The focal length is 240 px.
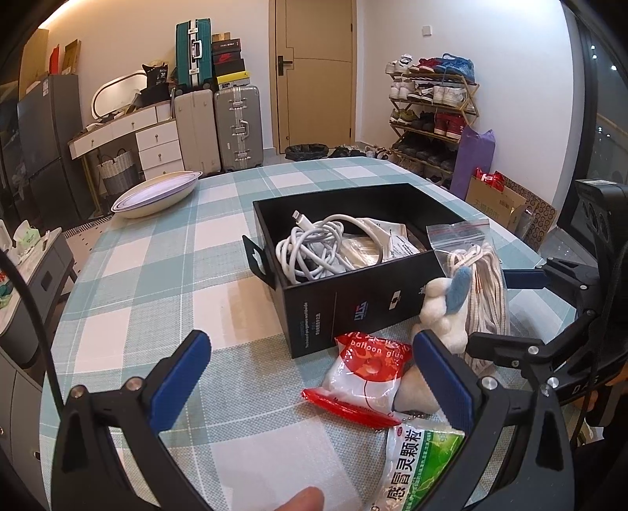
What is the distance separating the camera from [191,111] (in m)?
1.373

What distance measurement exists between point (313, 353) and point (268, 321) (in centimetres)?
4.9

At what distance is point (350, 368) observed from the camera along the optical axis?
5.59 inches

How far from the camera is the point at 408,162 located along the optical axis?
5.641 feet

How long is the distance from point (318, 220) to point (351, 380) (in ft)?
0.521

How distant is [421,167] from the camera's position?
63.86 inches

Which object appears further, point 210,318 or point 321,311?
point 210,318

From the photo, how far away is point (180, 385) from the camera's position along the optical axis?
7.2 centimetres

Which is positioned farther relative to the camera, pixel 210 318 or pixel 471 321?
pixel 210 318

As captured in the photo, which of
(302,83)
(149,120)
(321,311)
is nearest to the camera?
(321,311)

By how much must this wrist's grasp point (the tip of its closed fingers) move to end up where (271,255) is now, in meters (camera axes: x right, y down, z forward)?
(-0.025, -0.039, 0.020)

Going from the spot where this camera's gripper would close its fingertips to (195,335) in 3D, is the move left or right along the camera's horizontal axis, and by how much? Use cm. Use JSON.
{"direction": "left", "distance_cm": 5.2}

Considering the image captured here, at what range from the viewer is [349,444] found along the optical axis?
118 mm

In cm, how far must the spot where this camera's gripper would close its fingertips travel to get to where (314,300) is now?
1.4

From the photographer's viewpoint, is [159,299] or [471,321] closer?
[471,321]

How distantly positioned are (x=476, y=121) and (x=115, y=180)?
267.7 centimetres

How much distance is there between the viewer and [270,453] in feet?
0.373

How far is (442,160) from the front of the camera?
1.339m

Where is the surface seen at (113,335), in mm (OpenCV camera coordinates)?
(-198, 74, 170)

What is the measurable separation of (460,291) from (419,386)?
2.51 inches

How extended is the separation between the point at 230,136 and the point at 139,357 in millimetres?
1848

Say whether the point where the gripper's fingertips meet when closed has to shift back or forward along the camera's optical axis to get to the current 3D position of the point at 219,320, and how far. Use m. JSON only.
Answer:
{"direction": "forward", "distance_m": 0.068}

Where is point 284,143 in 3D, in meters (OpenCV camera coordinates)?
(-0.292, -1.235, 2.304)

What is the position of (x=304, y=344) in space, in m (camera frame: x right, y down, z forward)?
(-0.006, 0.059, 0.163)

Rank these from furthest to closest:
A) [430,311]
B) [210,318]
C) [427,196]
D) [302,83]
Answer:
[302,83] > [427,196] > [210,318] > [430,311]

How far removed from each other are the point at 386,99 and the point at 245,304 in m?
2.422

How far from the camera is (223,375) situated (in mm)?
157
